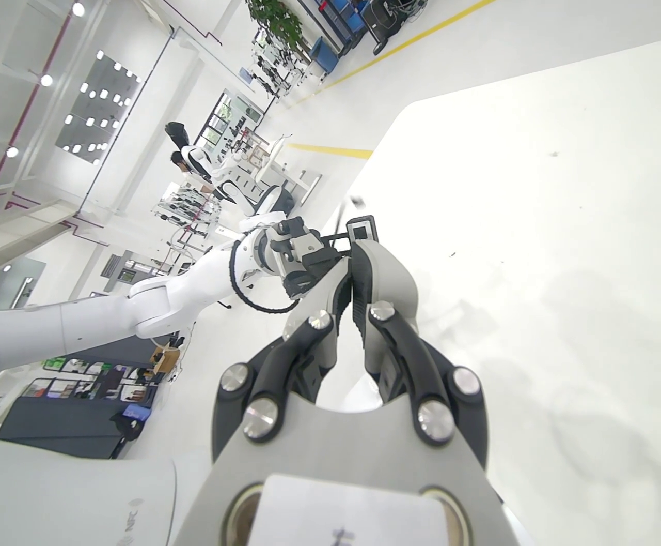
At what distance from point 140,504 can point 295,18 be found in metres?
5.864

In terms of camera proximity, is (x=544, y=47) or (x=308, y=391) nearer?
(x=308, y=391)

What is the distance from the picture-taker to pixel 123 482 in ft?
0.933

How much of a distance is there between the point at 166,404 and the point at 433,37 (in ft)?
18.384

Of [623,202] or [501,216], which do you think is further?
[501,216]

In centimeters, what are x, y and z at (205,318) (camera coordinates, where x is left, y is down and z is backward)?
(240.7, 105.1, -380.2)

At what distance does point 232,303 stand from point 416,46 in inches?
150.27

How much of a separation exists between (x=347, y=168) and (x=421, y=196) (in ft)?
7.018

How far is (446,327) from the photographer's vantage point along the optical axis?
355mm

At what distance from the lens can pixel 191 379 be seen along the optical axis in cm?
305.5

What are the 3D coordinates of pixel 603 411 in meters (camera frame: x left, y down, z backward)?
(-0.239, 0.148, -0.217)

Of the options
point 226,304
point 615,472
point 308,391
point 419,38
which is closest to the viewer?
point 308,391

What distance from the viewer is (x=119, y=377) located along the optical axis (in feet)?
12.060

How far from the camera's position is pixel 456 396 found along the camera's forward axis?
0.066 metres

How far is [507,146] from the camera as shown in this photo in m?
0.419

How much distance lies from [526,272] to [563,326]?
0.247 feet

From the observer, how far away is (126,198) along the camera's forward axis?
515.4 centimetres

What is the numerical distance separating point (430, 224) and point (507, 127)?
8.95 inches

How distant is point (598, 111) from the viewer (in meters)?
0.336

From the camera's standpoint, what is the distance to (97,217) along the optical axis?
502.2 cm

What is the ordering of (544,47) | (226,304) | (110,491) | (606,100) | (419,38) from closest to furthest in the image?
(110,491), (606,100), (544,47), (419,38), (226,304)

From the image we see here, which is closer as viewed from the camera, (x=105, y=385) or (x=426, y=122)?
(x=426, y=122)

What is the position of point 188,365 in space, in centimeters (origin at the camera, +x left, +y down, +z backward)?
(237.7, 162.2, -338.1)
